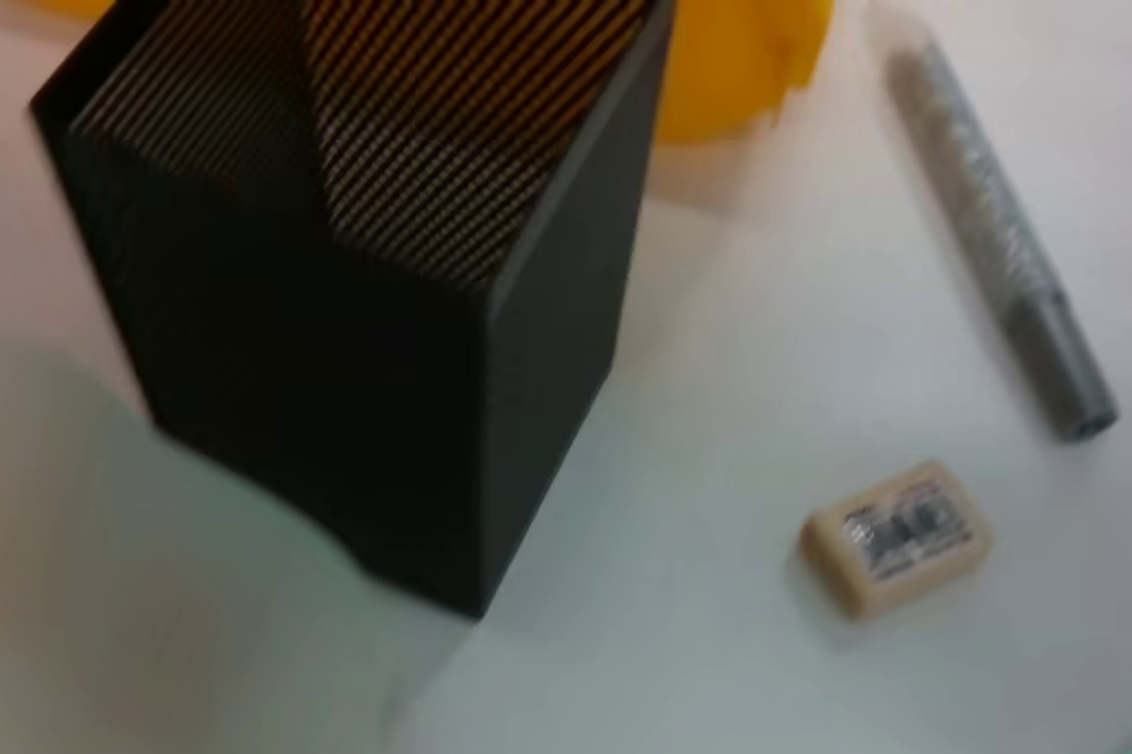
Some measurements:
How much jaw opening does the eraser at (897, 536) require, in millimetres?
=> Roughly 24 millimetres.
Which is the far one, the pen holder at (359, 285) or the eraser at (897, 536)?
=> The eraser.
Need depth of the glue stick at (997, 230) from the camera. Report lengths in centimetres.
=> Roughly 31.0 centimetres.
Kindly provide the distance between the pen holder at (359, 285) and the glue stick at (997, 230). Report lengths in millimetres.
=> Roughly 185 millimetres.
